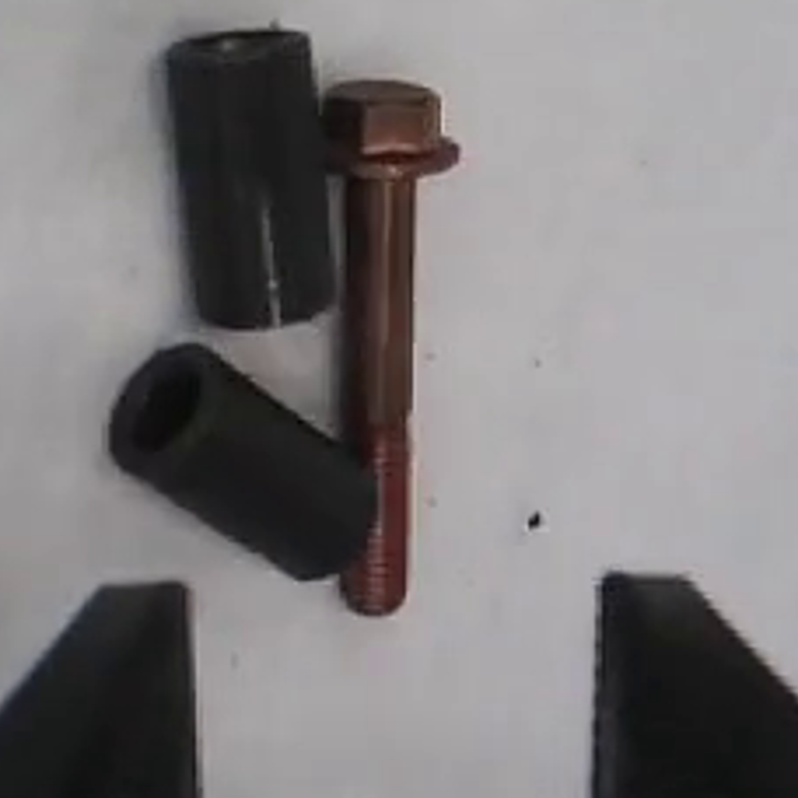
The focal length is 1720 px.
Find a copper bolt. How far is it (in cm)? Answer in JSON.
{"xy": [386, 127], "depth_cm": 21.7}
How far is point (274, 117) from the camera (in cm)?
20.3
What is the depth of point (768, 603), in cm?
30.7
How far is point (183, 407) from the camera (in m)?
0.212
